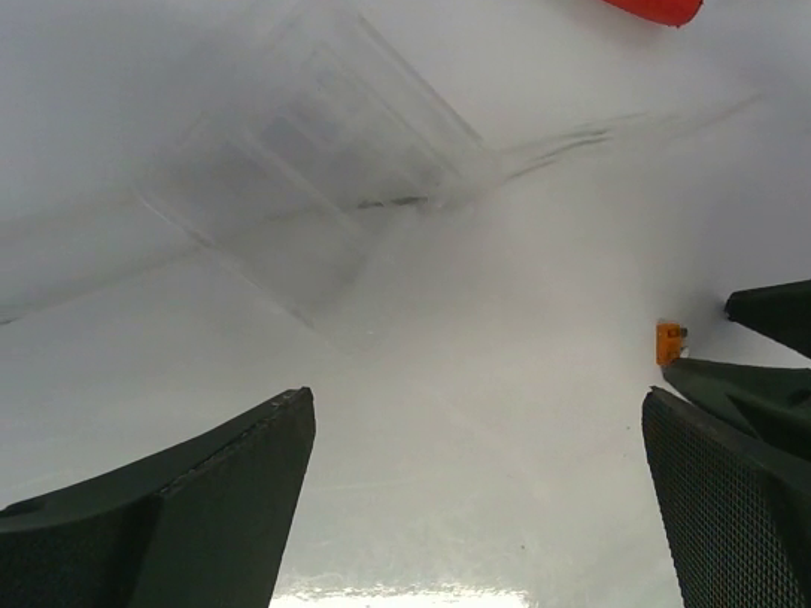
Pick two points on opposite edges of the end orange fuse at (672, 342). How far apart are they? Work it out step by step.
True span ≈ 1.9 cm
Opposite edges: (672, 322), (672, 362)
Span in the image = 362 - 322 = 40 px
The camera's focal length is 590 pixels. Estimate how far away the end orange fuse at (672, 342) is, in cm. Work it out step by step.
Distance = focal length × true span / span in the image = 590 × 1.9 / 40 = 28.0 cm
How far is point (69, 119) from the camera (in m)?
0.169
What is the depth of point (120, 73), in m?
0.174
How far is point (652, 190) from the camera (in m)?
0.262
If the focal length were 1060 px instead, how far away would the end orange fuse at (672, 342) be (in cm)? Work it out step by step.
Distance = focal length × true span / span in the image = 1060 × 1.9 / 40 = 50.4 cm
